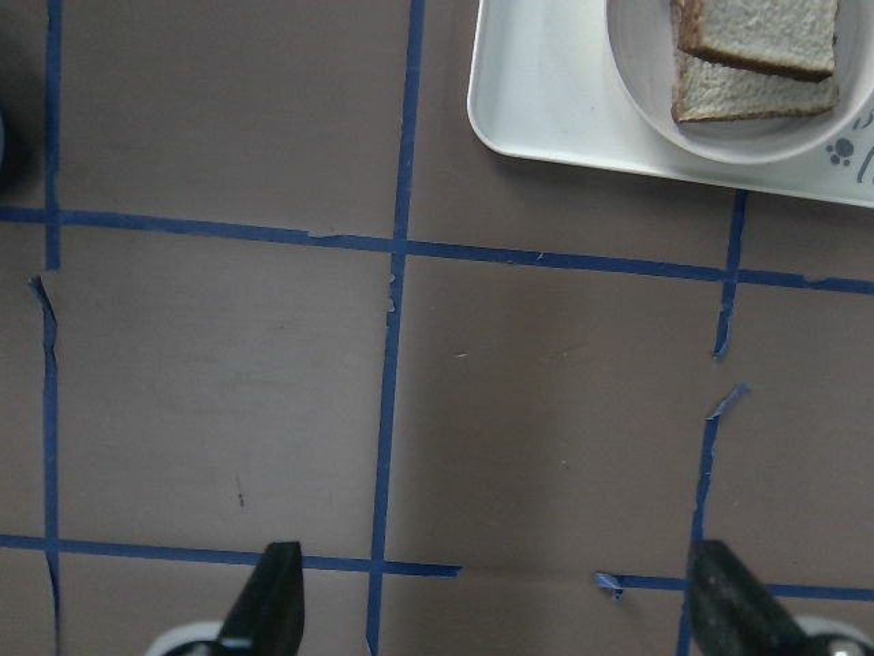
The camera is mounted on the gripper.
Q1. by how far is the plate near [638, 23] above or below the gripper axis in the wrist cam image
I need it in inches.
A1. 9.3 inches up

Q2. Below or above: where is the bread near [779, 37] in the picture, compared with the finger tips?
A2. above

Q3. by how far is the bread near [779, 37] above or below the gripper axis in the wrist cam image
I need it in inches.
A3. 8.4 inches up

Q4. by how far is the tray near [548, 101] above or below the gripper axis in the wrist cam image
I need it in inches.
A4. 7.2 inches up

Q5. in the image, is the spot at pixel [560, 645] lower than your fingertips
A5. yes

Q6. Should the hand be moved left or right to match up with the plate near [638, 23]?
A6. right

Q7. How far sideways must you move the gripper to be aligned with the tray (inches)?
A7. 2.3 inches right

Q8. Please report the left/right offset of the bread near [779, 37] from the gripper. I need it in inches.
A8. 7.9 inches right

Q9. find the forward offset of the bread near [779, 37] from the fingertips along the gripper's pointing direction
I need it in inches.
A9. 10.5 inches

